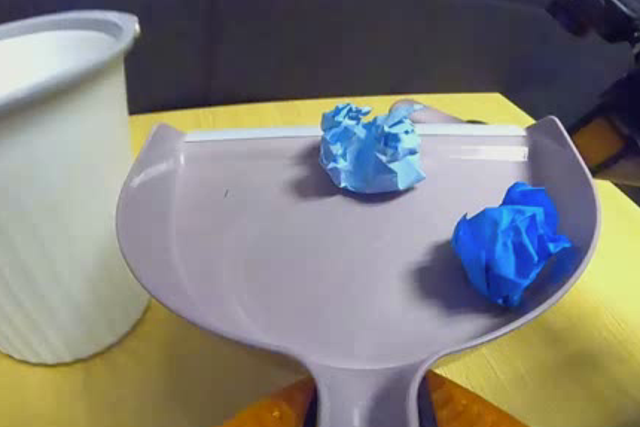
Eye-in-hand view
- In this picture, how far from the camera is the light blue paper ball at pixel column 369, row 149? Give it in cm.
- 18.6cm
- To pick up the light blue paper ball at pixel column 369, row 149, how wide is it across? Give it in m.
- 0.039m
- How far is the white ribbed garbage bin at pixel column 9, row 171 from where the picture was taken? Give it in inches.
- 6.1in
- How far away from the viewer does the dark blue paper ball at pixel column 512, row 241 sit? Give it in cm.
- 15.4cm
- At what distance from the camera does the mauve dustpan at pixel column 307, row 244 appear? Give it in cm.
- 17.8cm
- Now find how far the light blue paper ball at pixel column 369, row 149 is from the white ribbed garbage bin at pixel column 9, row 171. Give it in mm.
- 150mm
